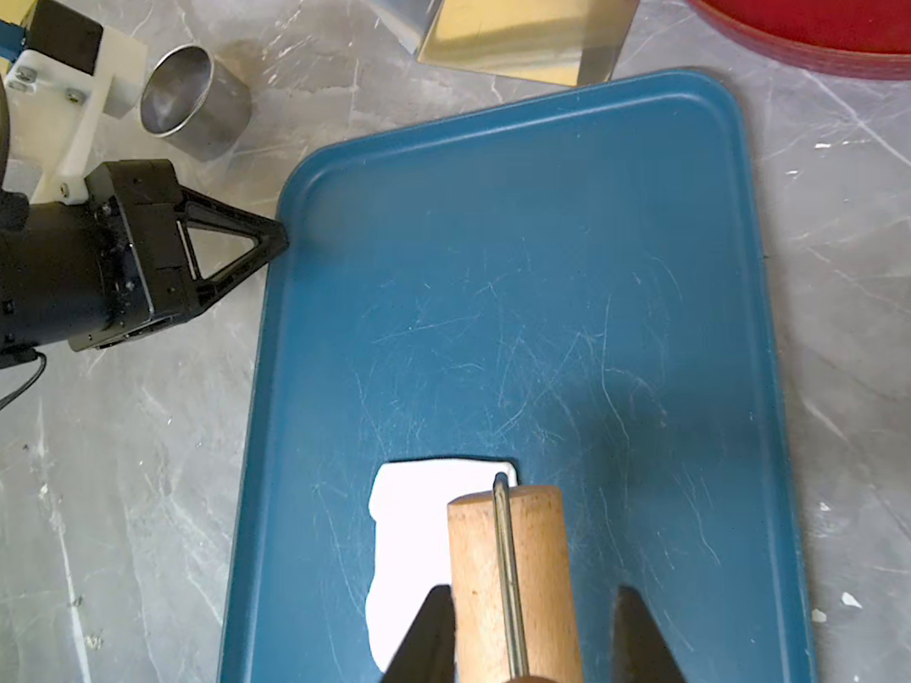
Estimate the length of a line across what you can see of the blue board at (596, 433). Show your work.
Actual span: about 27.9 cm
Edges: (247, 433), (786, 433)
Span in the image = 786 - 247 = 539 px
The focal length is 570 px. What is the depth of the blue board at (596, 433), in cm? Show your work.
Distance = focal length * actual span / span in the image = 570 * 27.9 / 539 = 29.5 cm
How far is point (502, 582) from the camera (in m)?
0.108
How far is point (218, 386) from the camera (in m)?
0.352
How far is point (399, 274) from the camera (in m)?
0.324
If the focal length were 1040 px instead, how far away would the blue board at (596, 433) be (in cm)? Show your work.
Distance = focal length * actual span / span in the image = 1040 * 27.9 / 539 = 53.8 cm
